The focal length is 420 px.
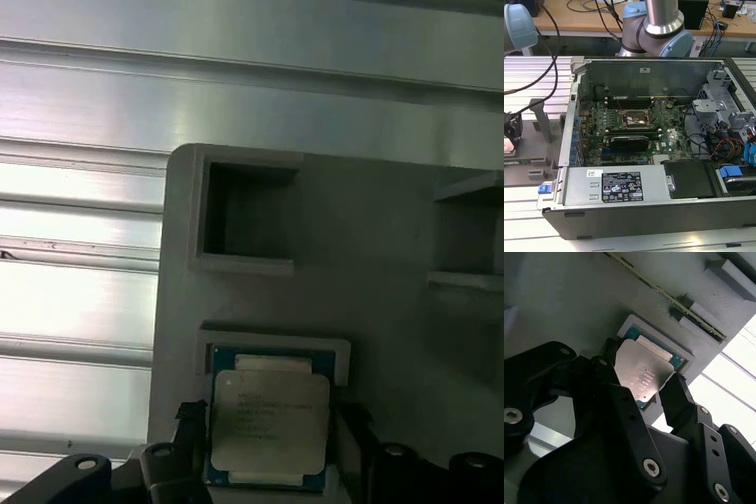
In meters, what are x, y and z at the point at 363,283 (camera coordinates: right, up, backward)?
(0.045, -0.013, -0.166)

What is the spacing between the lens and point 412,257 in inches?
6.58

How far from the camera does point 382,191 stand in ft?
0.544

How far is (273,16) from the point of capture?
16.9 centimetres

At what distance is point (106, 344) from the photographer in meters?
0.169

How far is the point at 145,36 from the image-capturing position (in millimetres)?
167

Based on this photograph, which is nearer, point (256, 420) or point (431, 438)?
point (256, 420)

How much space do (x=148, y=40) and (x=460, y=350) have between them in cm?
17.8

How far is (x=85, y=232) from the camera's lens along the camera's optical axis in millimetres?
168

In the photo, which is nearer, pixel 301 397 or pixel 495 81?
pixel 301 397

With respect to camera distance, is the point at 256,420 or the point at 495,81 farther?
the point at 495,81

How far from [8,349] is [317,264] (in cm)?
13.1

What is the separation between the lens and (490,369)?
0.170m

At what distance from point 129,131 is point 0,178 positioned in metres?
0.056

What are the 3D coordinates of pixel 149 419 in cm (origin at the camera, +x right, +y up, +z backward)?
(-4.1, -6.7, -16.4)

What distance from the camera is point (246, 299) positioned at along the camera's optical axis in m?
0.164

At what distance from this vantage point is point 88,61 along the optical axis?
0.167m

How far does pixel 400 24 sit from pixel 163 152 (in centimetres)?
11.1

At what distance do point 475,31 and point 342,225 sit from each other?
3.90 inches

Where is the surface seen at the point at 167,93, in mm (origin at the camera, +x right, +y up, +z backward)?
(-34, 64, -167)

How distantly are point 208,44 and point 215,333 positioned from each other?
0.115 meters
